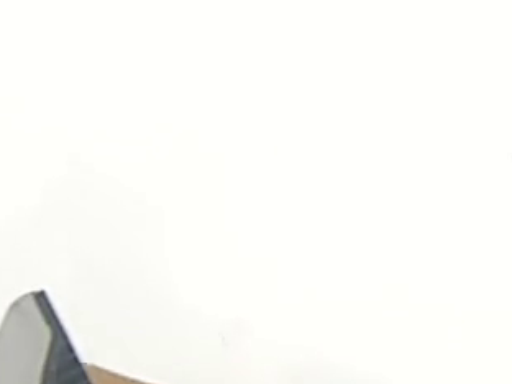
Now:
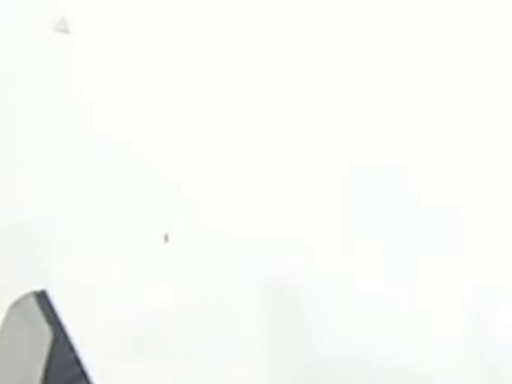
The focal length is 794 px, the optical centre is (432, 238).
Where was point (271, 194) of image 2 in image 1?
out of view
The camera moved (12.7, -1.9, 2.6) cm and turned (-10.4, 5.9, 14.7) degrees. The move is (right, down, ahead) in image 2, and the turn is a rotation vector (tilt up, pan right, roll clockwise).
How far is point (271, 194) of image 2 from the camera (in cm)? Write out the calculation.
In image 1: out of view, so can't triangulate
Estimated depth ~ 26.0 cm
